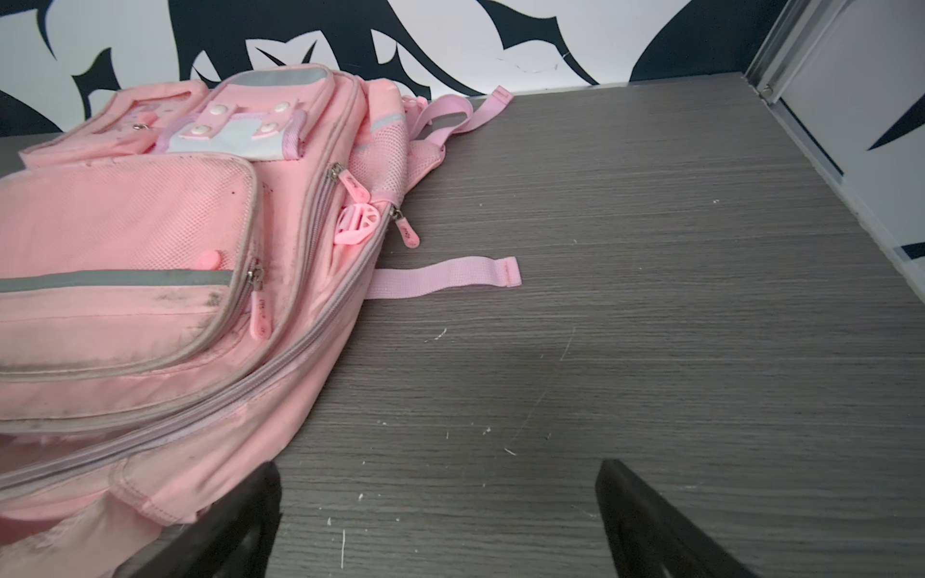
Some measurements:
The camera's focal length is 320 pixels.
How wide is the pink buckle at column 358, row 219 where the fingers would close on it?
3.0 centimetres

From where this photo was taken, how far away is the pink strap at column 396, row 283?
27.3 centimetres

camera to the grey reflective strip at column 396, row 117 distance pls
29.9 centimetres

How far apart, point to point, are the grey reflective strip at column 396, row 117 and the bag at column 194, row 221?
18.2 centimetres

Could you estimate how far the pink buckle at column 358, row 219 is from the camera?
25.2 centimetres

